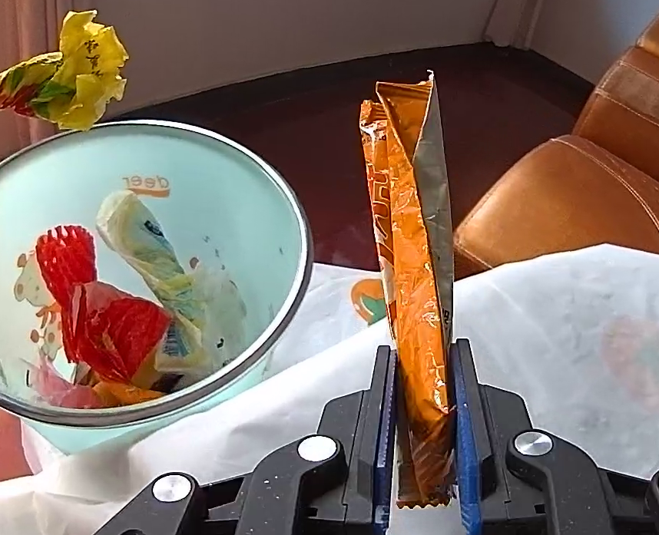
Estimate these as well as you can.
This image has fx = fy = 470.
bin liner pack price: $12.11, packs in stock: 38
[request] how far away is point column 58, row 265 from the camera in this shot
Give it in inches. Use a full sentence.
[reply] The z-distance from the camera to point column 58, row 265 is 12 inches.
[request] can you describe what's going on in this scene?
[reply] a black two-fingered gripper is in the foreground, with a pale teal bin of crumpled wrappers to the left. a white sheet with a few printed designs is spread out below, and there's brown leather-looking seating on the right. the floor behind is dark reddish.
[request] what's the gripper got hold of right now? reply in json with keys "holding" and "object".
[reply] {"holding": true, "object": "crumpled orange wrapper"}
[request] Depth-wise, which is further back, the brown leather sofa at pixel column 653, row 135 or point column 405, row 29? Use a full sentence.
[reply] Of the pair the brown leather sofa at pixel column 653, row 135 and point column 405, row 29, the one farther out is point column 405, row 29.
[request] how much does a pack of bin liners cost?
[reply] a pack of bin liners costs $12.11.
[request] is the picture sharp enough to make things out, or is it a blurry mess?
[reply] it's reasonably sharp, and the main things are easy to make out.
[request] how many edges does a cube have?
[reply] a cube has 12 edges.
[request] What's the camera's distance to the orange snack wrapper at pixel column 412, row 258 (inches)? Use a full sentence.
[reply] The camera is separated from the orange snack wrapper at pixel column 412, row 258 by 5 inches.
